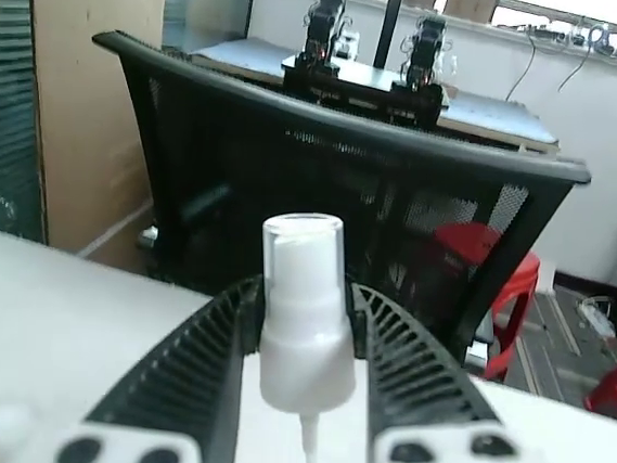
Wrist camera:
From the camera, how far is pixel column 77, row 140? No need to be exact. Approximately 1.10 m.
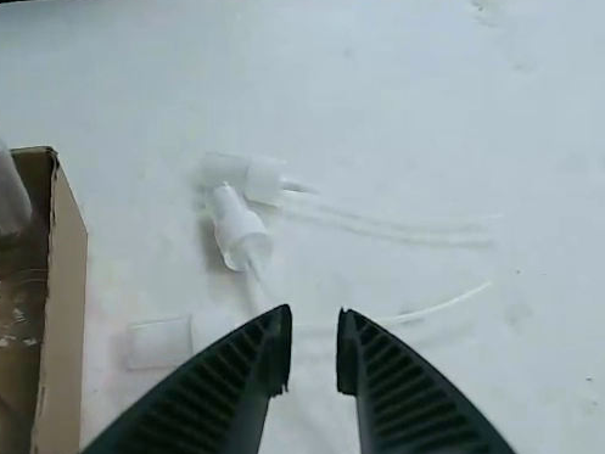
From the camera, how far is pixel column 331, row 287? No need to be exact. Approximately 0.24 m.
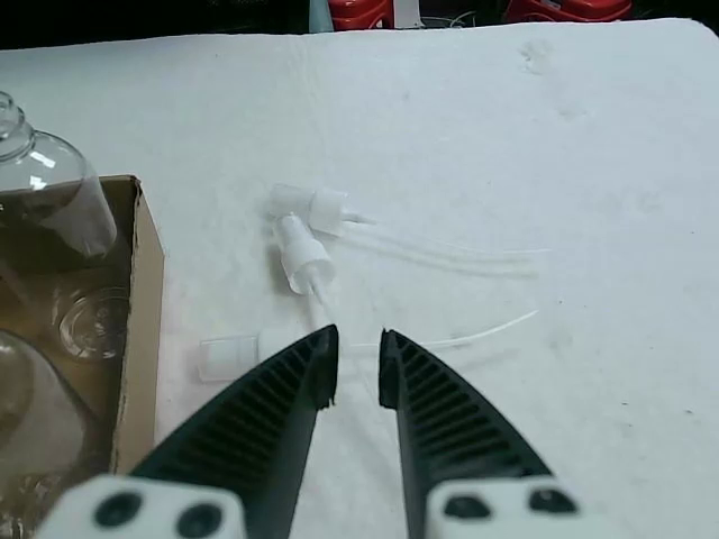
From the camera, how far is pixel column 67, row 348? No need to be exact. Approximately 0.22 m.
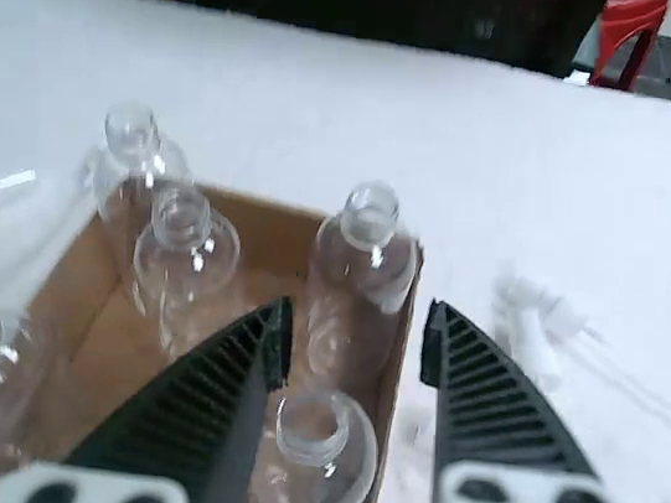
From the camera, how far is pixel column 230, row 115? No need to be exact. Approximately 0.36 m.
